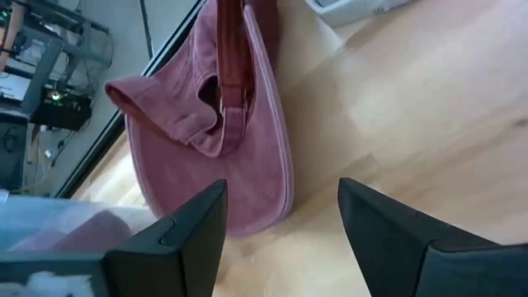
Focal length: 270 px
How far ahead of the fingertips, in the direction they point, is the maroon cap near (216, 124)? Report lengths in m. ~0.132 metres.
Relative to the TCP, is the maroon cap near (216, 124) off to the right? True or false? False.
